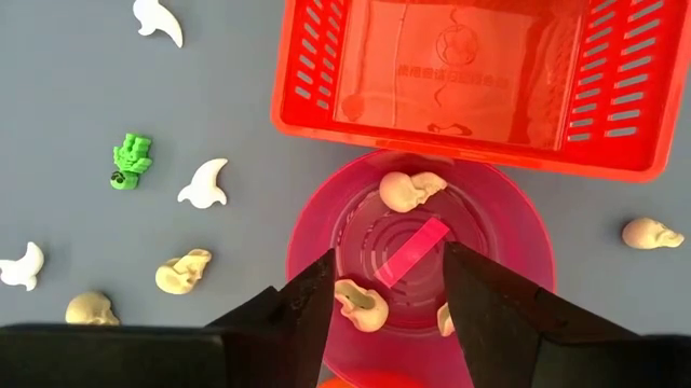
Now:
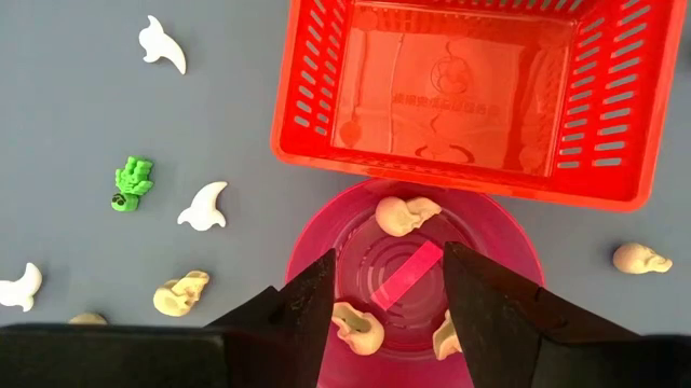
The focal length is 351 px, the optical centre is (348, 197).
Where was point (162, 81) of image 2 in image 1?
[158, 55]
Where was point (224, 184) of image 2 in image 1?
[224, 161]
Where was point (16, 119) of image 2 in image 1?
[10, 96]
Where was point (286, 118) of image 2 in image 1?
[287, 88]
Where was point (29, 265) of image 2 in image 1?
[30, 245]
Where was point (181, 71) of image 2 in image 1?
[178, 44]
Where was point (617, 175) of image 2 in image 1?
[631, 144]
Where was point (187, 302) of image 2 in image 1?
[189, 280]
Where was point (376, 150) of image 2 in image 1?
[379, 124]
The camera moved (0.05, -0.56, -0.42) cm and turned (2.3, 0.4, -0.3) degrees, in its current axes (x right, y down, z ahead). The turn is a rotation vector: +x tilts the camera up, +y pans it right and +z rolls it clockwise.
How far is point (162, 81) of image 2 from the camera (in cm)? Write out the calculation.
Same point in image 1: (158, 55)
Lens distortion: small
Without the rotation = (158, 55) rotated by (-2.3, -0.4, 0.3) degrees = (158, 70)
Parallax in y = 70 - 81 = -11 px
Pixels from centre = 70 - 197 = -127 px
Depth = (focal length × move down - pixels from centre × move ahead) / parallax = (351 × (-0.56) - (-127) × (-0.42)) / (-11) = (-196.56 - 53.34) / (-11) = -249.9 / (-11) = 22.7 cm
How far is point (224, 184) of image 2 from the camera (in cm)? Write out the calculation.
Same point in image 1: (224, 161)
Lens distortion: small
Without the rotation = (224, 161) rotated by (-2.3, -0.4, 0.3) degrees = (222, 174)
Parallax in y = 174 - 184 = -10 px
Pixels from centre = 174 - 197 = -23 px
Depth = (focal length × move down - pixels from centre × move ahead) / parallax = (351 × (-0.56) - (-23) × (-0.42)) / (-10) = (-196.56 - 9.66) / (-10) = -206.22 / (-10) = 20.6 cm
